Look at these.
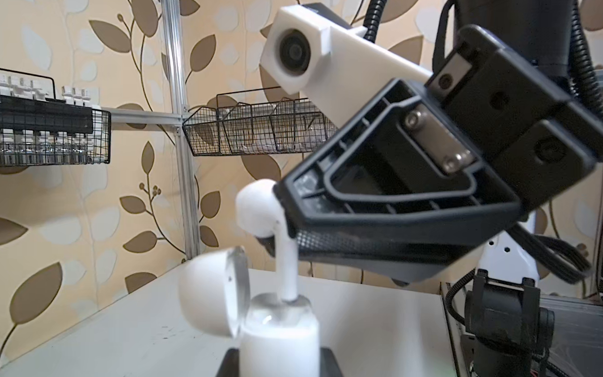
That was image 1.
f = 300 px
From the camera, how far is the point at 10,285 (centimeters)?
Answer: 50.5 cm or so.
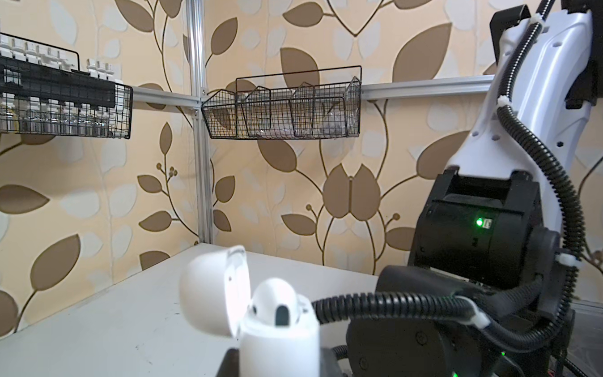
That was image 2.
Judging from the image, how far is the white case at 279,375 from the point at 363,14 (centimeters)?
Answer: Estimated: 79.0 cm.
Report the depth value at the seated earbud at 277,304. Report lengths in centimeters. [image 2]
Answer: The seated earbud at 277,304 sits about 7.3 cm away.
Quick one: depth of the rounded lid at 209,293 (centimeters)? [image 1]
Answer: Estimated at 7.6 cm.
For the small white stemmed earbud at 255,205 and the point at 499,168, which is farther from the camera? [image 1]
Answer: The point at 499,168 is farther.
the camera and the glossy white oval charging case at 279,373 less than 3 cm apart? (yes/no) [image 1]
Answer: no
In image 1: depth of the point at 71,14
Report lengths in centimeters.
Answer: About 60.9 cm from the camera.
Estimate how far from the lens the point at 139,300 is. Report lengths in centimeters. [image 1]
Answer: Depth: 67.5 cm.
